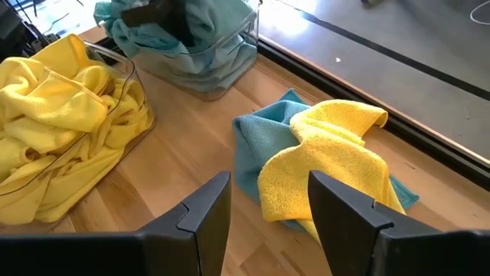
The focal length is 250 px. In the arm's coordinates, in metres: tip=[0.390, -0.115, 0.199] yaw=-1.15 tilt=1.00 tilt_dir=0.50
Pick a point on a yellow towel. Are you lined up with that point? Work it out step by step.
Yellow towel: pixel (329, 127)
Going straight down, the gripper lands at: (282, 265)
Gap right in the picture ~ 0.066 m
Gap up in the picture ~ 0.134 m
Picture right, in the arm's axes = (cos(yaw), sin(yaw)) = (cos(-1.15), sin(-1.15)) = (0.408, -0.913)
Picture up, in the arm's axes = (-sin(yaw), cos(yaw)) = (0.913, 0.408)
Move = gap right * picture right + gap up * picture up = 0.066 * (0.408, -0.913) + 0.134 * (0.913, 0.408) = (0.149, -0.006) m
Target = tip + move = (0.390, -0.115) + (0.149, -0.006) = (0.539, -0.121) m
Length of the move = sqrt(0.149**2 + (-0.006)**2) = 0.149 m
Lined up (within 0.02 m)? 0.149 >= 0.02, so no
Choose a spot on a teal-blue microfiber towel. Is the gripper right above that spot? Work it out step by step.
Teal-blue microfiber towel: pixel (264, 136)
Going straight down, the gripper lands at: (282, 265)
Gap right in the picture ~ -0.011 m
Gap up in the picture ~ 0.133 m
Picture right, in the arm's axes = (cos(yaw), sin(yaw)) = (cos(-1.15), sin(-1.15)) = (0.408, -0.913)
Picture up, in the arm's axes = (-sin(yaw), cos(yaw)) = (0.913, 0.408)
Move = gap right * picture right + gap up * picture up = -0.011 * (0.408, -0.913) + 0.133 * (0.913, 0.408) = (0.117, 0.064) m
Target = tip + move = (0.390, -0.115) + (0.117, 0.064) = (0.507, -0.051) m
Length of the move = sqrt(0.117**2 + 0.064**2) = 0.133 m
Lined up (within 0.02 m)? 0.133 >= 0.02, so no
